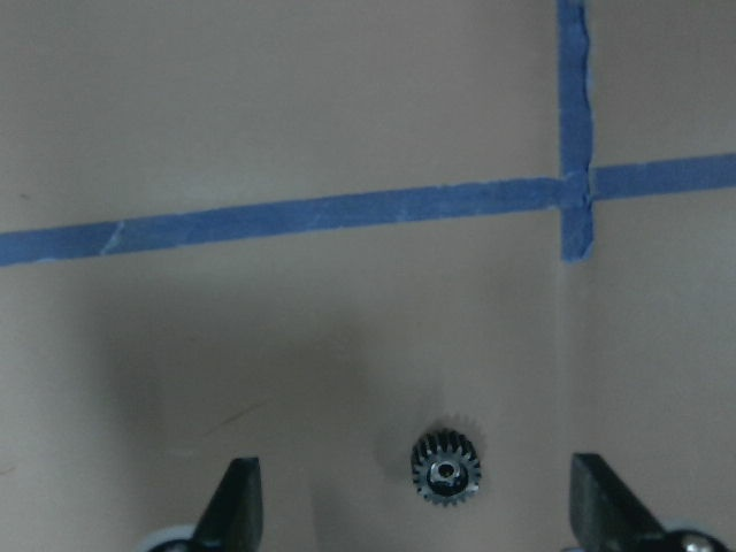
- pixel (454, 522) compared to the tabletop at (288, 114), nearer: The tabletop at (288, 114)
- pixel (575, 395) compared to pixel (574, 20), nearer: Pixel (574, 20)
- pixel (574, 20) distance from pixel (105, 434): 19 cm
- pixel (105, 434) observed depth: 18 cm
